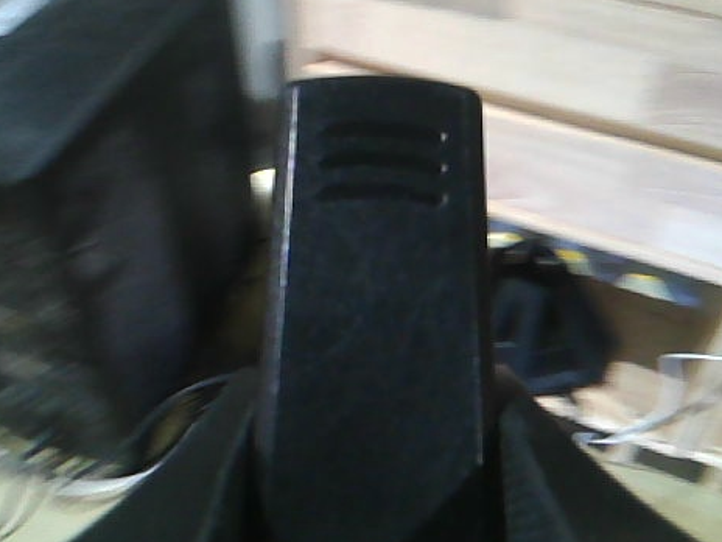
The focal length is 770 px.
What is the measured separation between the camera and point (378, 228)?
0.113 meters

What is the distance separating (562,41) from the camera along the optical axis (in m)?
0.759

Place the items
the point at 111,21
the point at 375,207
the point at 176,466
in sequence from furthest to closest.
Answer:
the point at 111,21, the point at 375,207, the point at 176,466

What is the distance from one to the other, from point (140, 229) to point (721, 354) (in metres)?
0.751

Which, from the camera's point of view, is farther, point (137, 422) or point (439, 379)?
point (137, 422)

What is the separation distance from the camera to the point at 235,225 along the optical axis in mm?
1332

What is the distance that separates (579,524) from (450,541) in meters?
0.022

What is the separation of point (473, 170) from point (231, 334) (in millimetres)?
1249

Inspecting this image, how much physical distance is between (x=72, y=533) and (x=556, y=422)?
115.3cm

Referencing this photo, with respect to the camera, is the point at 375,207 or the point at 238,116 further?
the point at 238,116

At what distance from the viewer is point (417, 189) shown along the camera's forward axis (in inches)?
4.56

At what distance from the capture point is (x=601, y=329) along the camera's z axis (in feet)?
3.537

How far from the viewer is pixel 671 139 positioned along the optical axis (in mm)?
790

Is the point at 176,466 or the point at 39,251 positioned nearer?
the point at 176,466

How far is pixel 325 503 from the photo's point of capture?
0.314 ft

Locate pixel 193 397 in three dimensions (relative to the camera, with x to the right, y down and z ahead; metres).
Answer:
(-0.265, 0.201, 1.235)

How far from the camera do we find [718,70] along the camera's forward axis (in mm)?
714

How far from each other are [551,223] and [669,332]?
0.309 meters

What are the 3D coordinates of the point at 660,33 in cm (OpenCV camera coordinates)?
(28.3, -22.5, 71.3)

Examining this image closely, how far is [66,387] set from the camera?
103.1 cm

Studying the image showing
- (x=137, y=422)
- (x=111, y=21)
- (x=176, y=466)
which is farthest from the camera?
(x=137, y=422)

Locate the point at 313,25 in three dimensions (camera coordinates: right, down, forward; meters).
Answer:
(-0.055, -0.283, 0.872)

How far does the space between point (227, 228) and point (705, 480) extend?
0.839 metres
